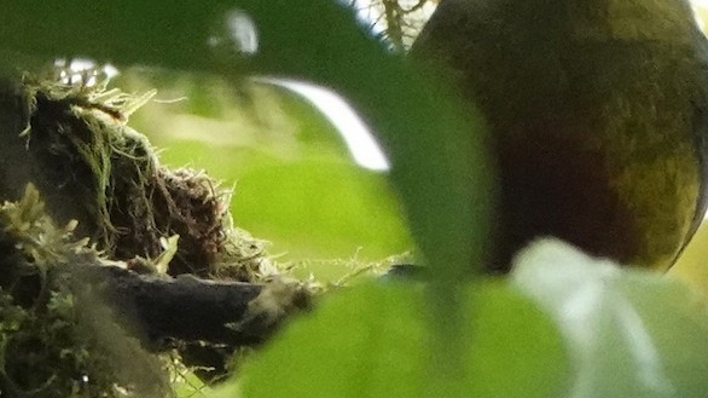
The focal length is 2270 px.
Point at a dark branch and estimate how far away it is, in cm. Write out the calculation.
Position in the image: (192, 307)
Endpoints: (74, 284), (306, 307)
Size in the image = sqrt((306 - 74)^2 + (307 - 284)^2) = 233 px
True size: about 3.2 cm
Depth = focal length * true size / size in the image = 2270 * 3.2 / 233 = 31.2 cm
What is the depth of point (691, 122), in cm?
39.1
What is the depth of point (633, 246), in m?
0.382
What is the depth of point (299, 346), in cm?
19.8
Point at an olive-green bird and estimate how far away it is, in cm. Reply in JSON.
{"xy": [585, 78], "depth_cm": 38.8}
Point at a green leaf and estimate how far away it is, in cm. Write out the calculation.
Position in the image: (278, 171)
Endpoints: (127, 81), (396, 255)
Size in the image = sqrt((396 - 127)^2 + (255 - 81)^2) = 320 px
True size: about 5.2 cm
Depth = focal length * true size / size in the image = 2270 * 5.2 / 320 = 36.9 cm
